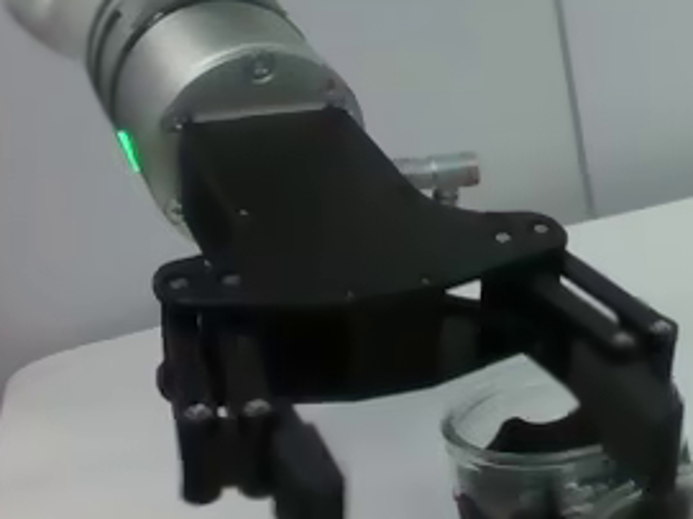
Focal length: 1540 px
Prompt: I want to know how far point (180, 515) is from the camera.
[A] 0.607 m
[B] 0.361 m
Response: [A]

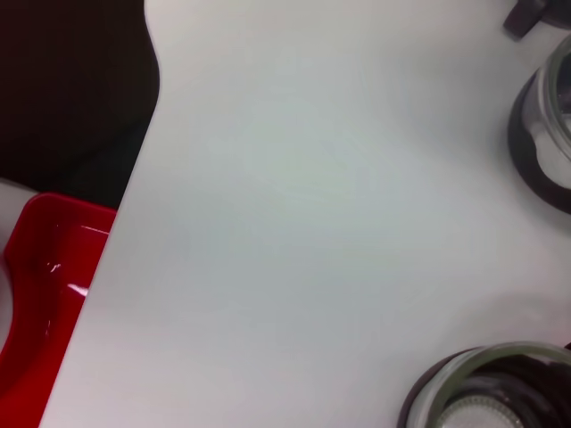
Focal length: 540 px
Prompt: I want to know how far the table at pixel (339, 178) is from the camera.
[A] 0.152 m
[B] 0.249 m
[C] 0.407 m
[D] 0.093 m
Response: [B]

